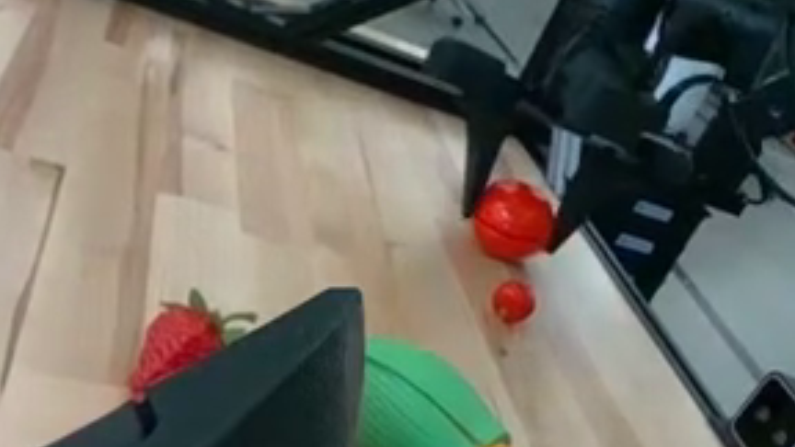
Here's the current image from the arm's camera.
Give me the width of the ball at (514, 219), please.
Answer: 5.0 cm
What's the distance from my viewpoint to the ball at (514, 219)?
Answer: 58.0 cm
